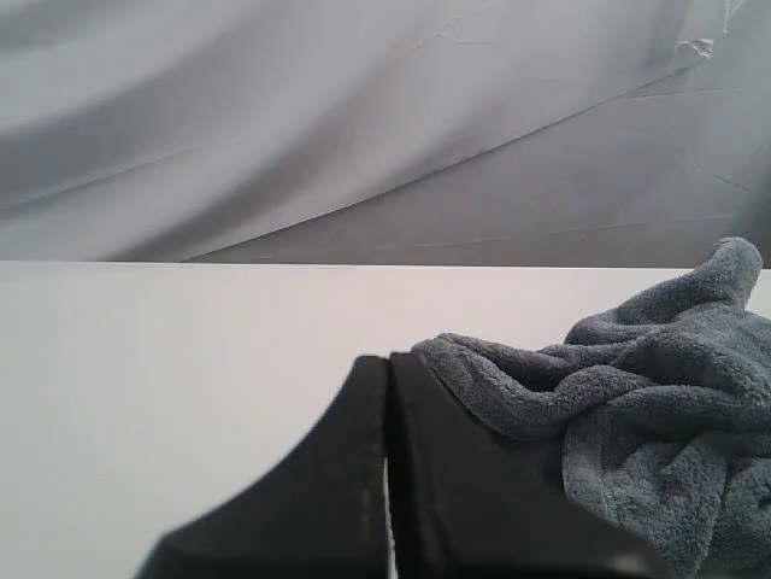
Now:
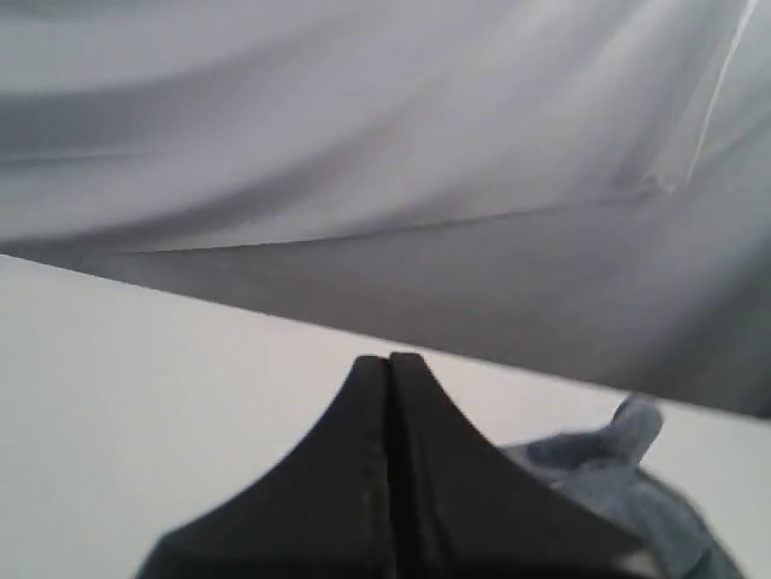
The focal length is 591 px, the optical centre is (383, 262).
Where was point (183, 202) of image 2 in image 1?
[211, 197]
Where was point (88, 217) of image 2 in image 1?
[125, 235]
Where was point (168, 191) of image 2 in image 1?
[194, 189]
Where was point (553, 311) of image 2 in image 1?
[612, 222]
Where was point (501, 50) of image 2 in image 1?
out of view
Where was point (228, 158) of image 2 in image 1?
[244, 141]
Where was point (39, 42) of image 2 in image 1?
[38, 70]
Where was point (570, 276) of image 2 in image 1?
[621, 180]
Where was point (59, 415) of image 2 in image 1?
[119, 378]
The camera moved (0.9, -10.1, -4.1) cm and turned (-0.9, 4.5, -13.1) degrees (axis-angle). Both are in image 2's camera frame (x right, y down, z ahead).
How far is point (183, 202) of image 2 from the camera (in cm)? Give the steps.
Match in image 1: (211, 197)
Lens distortion: small
With the camera's turn undone = (211, 197) rotated by (0.9, -4.5, 13.1) degrees = (180, 142)
Disparity in y = 142 − 202 = -60 px
Pixels from centre = 142 − 262 = -120 px
Depth = (focal length × move down − pixels from centre × move ahead) ÷ disparity = (591 × (-10.1) − (-120) × (-4.1)) ÷ (-60) = (-5969.1 − 492) ÷ (-60) = -6461.1 ÷ (-60) = 107.7 cm
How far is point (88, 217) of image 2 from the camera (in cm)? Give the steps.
Match in image 1: (125, 235)
Lens distortion: small
With the camera's turn undone = (125, 235) rotated by (0.9, -4.5, 13.1) degrees = (82, 159)
Disparity in y = 159 − 217 = -58 px
Pixels from centre = 159 − 262 = -103 px
Depth = (focal length × move down − pixels from centre × move ahead) ÷ disparity = (591 × (-10.1) − (-103) × (-4.1)) ÷ (-58) = (-5969.1 − 422.3) ÷ (-58) = -6391.4 ÷ (-58) = 110.2 cm
